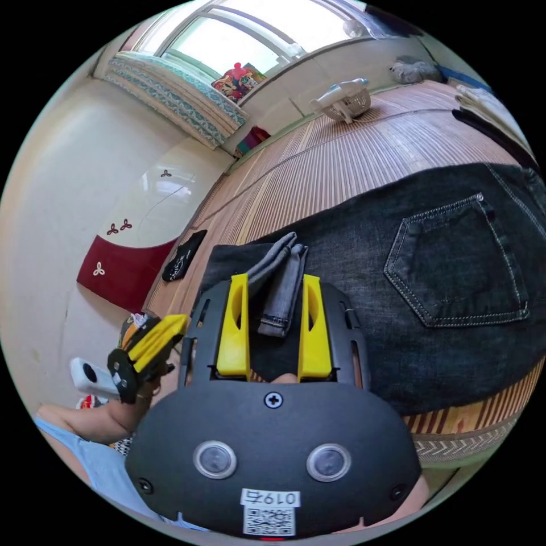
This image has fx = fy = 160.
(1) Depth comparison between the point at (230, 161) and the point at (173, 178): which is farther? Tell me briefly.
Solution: The point at (230, 161) is the more distant one.
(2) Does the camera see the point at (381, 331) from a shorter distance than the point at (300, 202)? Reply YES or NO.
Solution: YES
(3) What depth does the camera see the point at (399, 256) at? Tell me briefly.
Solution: Looks like 8.1 in.
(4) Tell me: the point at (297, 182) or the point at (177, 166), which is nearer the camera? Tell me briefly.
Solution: The point at (297, 182) is nearer the lens.
